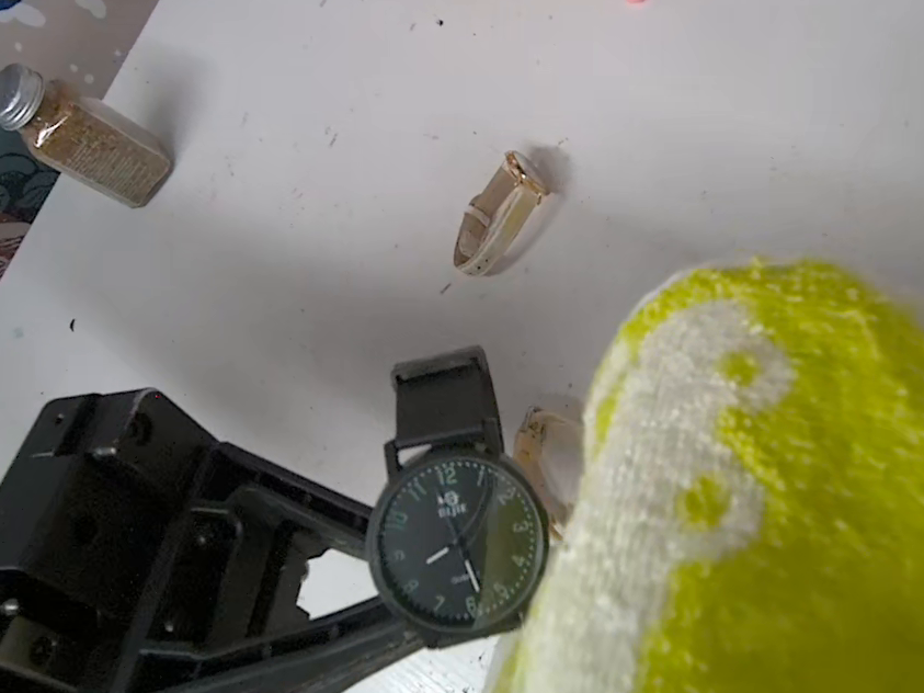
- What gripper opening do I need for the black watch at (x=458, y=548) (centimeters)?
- Around 3.5 centimeters across.
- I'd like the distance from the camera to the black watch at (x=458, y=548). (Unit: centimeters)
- Roughly 16.2 centimeters from the viewpoint.
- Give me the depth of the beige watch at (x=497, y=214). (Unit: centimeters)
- I'd say 45.4 centimeters.
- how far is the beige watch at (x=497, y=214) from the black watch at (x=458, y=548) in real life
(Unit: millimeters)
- 313 millimeters or so.
